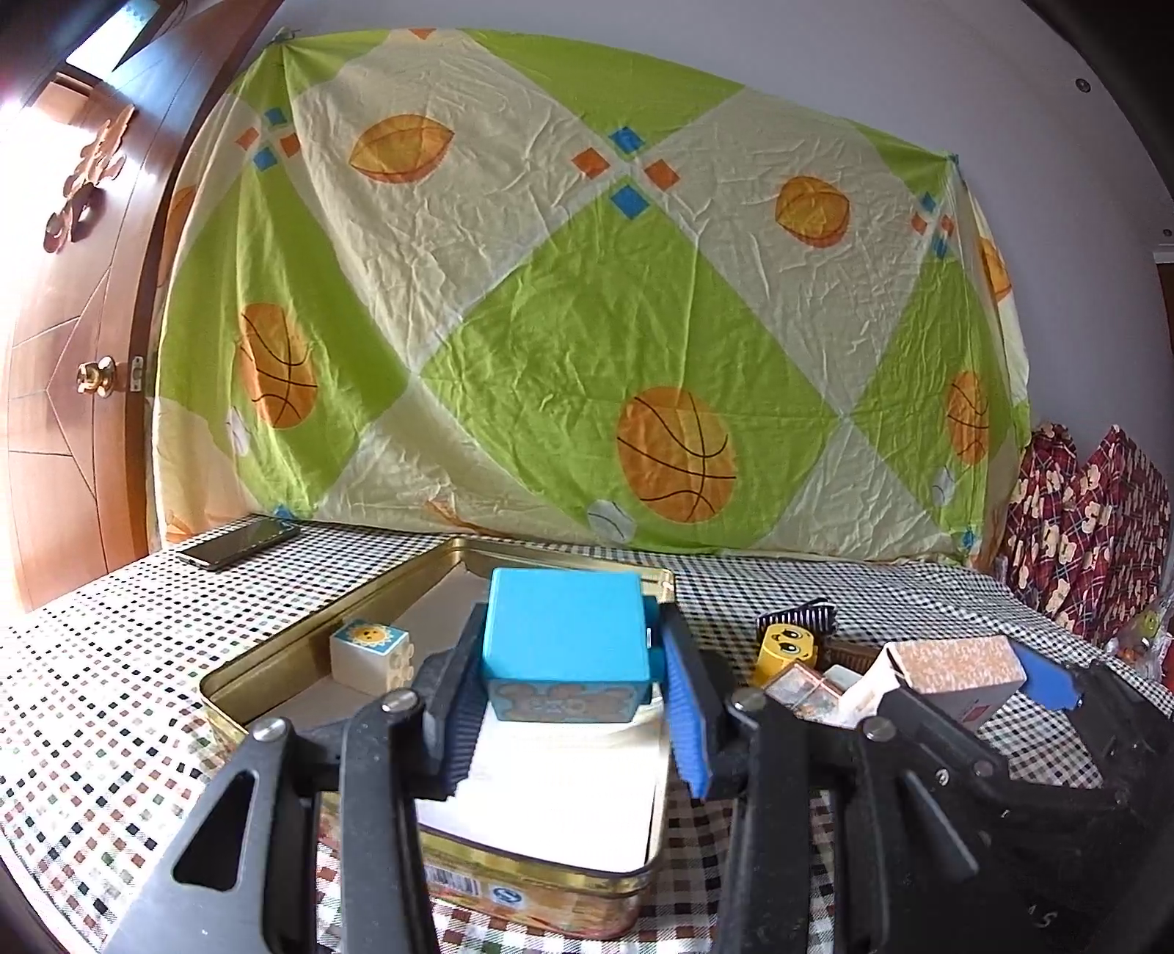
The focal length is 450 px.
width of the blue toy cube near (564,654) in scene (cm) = 4
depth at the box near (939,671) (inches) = 4
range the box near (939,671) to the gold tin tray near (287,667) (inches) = 11
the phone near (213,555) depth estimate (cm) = 35
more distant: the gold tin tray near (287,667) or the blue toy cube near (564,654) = gold tin tray
